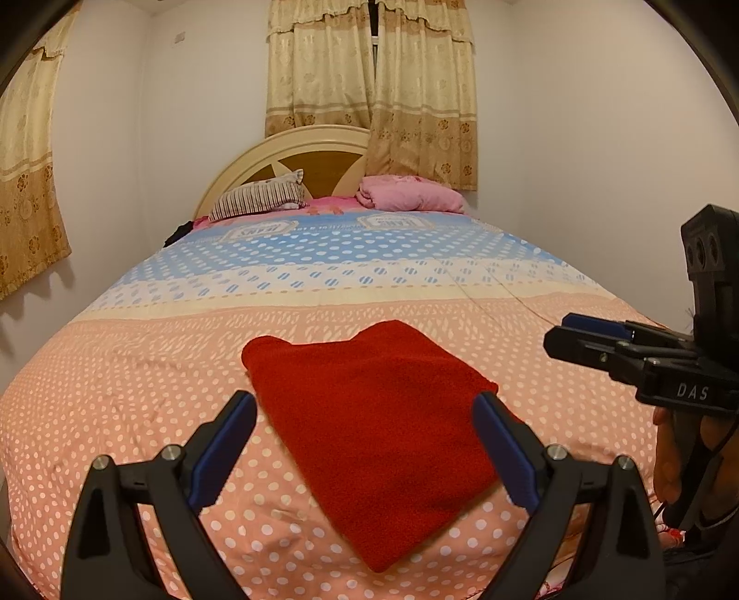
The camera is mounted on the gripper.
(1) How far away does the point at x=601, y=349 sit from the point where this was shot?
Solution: 8cm
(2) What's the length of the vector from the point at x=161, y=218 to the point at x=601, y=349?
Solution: 245cm
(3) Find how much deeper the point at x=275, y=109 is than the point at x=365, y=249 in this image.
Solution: 68cm
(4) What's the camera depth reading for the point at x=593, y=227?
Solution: 121cm
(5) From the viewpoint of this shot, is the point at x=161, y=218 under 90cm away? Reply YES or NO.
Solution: NO
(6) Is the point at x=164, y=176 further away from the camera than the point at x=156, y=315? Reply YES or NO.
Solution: YES
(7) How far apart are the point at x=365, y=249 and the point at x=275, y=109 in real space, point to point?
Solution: 151cm
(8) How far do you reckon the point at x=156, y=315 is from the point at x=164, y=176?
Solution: 187cm
